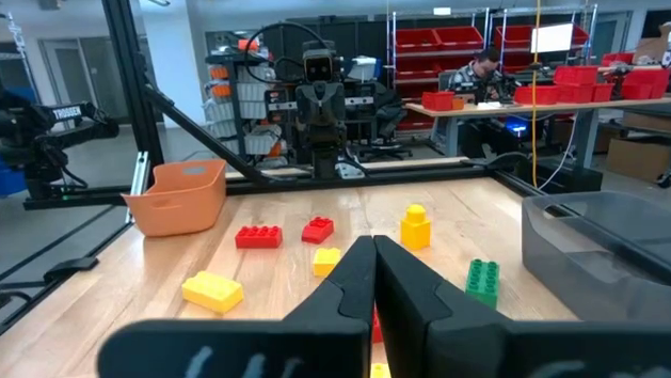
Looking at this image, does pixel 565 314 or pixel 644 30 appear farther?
pixel 644 30

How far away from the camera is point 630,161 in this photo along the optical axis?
3.01 meters

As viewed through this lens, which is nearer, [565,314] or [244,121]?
[565,314]

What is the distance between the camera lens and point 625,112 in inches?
123.68

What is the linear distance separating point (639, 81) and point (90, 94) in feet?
17.39

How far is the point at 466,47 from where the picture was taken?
3716 millimetres

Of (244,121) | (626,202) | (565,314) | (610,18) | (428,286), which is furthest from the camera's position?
(610,18)

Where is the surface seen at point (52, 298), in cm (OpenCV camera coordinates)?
(-34.8, 13.4, 42.4)

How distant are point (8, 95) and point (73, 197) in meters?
0.24

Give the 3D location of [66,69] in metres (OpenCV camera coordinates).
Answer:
(-3.086, -1.365, 3.959)

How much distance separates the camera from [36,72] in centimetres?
388.3

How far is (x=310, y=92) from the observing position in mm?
543

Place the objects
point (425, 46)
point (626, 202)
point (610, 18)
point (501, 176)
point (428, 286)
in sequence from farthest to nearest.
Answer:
point (610, 18) → point (425, 46) → point (501, 176) → point (626, 202) → point (428, 286)

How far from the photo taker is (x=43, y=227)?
2.73 meters

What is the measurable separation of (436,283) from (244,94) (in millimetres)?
3064

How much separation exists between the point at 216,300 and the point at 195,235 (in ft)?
0.73

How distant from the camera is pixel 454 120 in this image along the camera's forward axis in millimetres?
2645

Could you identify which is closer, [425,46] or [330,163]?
[330,163]

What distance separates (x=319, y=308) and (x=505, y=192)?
680 millimetres

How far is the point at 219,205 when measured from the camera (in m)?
0.65

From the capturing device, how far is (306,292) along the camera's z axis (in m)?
0.41

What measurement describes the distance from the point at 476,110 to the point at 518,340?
2477 mm

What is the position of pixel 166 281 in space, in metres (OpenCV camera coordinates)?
(-0.216, 0.118, 0.443)
